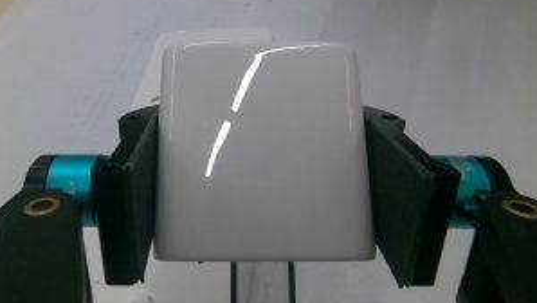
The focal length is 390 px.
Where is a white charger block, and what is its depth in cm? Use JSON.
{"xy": [265, 188], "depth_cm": 9.1}
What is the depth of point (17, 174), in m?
0.288
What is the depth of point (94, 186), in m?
0.074
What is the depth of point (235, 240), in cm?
8.8
